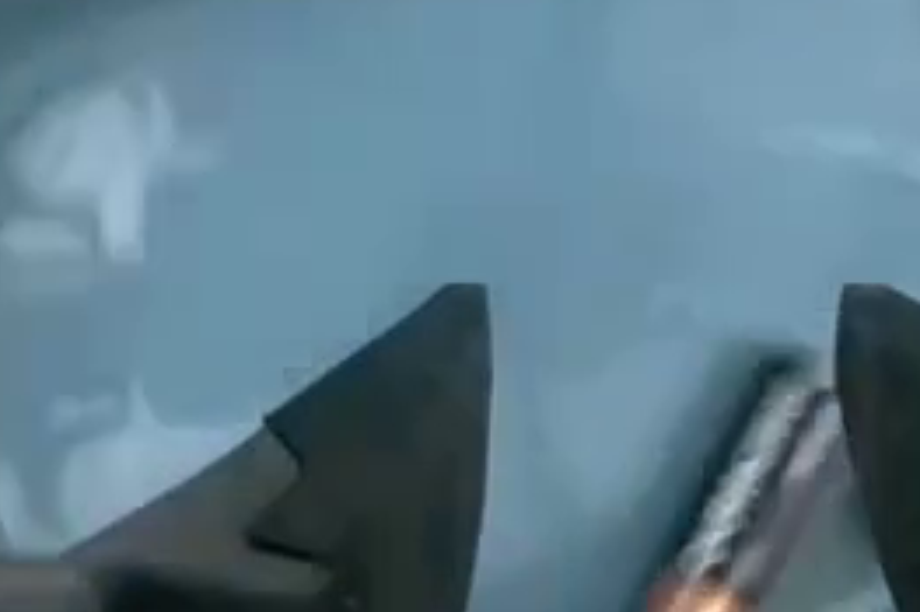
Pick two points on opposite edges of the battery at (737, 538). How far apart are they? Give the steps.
Real size ≈ 1.4 cm
Edges: (696, 518), (784, 561)
Size in the image = √((784 − 696)² + (561 − 518)²) = 98 px
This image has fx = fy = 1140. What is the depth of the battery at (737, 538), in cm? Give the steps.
Depth = focal length × real size / size in the image = 1140 × 1.4 / 98 = 16.3 cm
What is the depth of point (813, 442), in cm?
15.9
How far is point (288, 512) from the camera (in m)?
0.062
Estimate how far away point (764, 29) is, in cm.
16.2
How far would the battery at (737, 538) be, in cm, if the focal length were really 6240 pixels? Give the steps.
Depth = focal length × real size / size in the image = 6240 × 1.4 / 98 = 89.1 cm
